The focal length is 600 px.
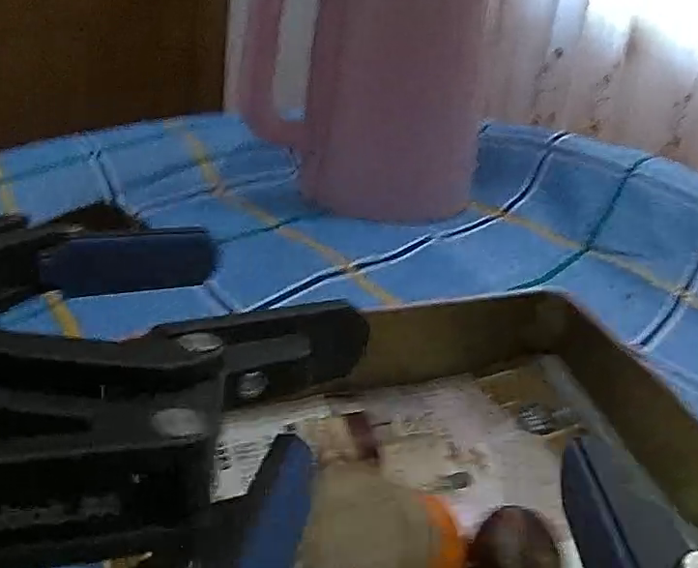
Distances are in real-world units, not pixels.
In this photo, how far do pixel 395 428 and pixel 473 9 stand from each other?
28.4 centimetres

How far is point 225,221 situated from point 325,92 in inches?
4.42

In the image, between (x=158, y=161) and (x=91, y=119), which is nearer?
(x=158, y=161)

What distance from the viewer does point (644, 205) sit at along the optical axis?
1.269ft

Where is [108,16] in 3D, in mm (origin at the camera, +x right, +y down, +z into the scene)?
(-439, -466, 917)

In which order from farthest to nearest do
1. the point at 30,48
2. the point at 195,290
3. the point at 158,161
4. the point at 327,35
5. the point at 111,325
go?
the point at 30,48, the point at 158,161, the point at 327,35, the point at 195,290, the point at 111,325

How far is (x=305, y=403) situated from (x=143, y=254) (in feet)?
0.347

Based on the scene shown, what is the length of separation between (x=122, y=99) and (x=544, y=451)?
1010 millimetres

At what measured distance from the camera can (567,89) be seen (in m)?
1.022

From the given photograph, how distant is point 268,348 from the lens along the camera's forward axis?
120 millimetres

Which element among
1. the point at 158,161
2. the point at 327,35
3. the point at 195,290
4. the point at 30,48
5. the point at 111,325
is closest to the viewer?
the point at 111,325

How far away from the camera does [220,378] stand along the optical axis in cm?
10.2

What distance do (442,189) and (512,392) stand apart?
0.204 metres

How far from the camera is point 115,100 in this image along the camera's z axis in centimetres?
100.0

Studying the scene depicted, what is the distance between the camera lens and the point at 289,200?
0.440 m

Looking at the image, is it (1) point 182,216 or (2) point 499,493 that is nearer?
(2) point 499,493

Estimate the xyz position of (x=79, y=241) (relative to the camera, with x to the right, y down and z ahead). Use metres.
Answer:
(-0.076, -0.012, 0.154)

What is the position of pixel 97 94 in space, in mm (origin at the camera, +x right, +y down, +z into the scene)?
(-467, -341, 977)

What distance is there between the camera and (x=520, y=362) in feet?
0.891

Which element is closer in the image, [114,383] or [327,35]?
[114,383]

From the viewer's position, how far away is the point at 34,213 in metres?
0.374

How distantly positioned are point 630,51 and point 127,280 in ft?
3.889

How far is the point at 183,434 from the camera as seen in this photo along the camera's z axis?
7.8 centimetres
